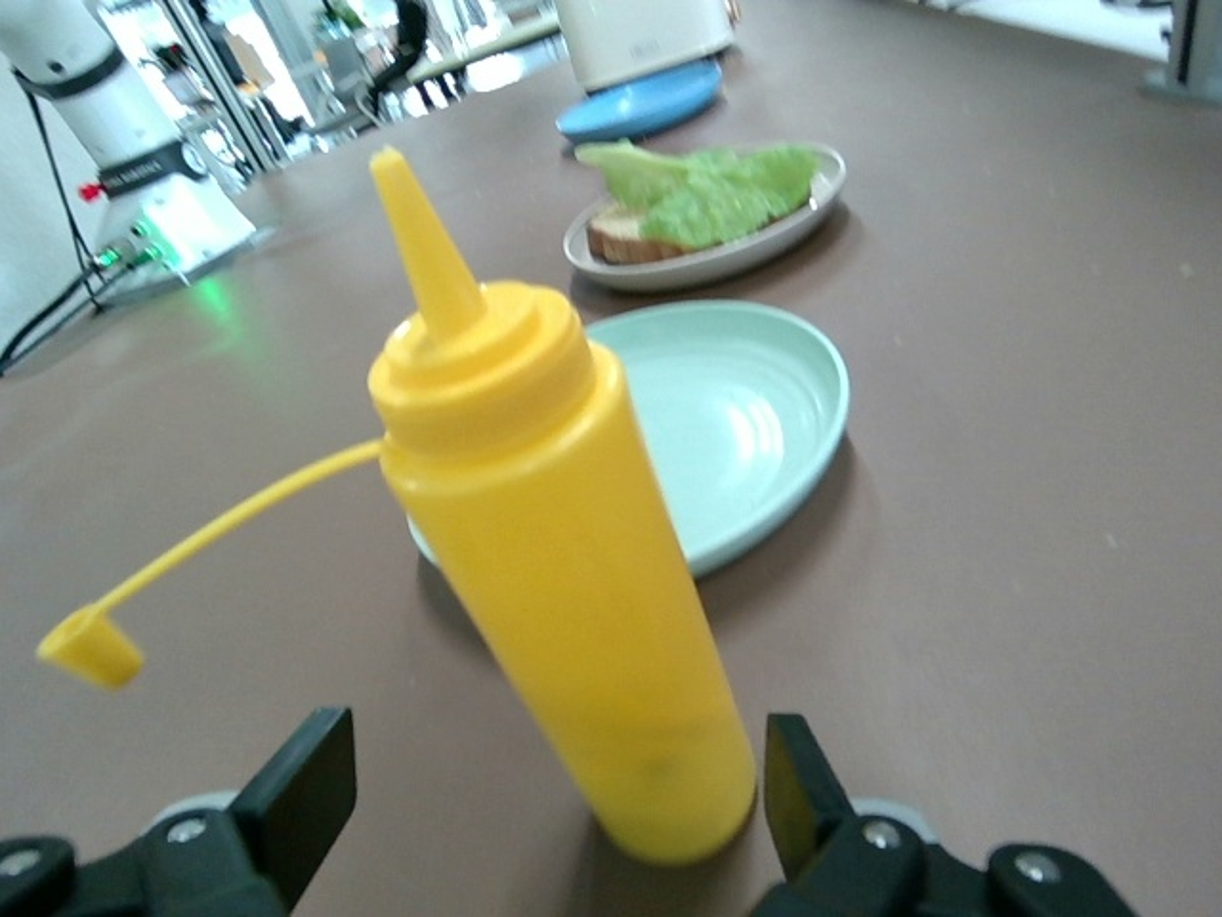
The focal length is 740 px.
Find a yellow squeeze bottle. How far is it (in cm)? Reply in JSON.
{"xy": [554, 572], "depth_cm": 12.9}
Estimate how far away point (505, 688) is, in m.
0.260
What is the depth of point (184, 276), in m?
0.974
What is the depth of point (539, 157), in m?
0.881
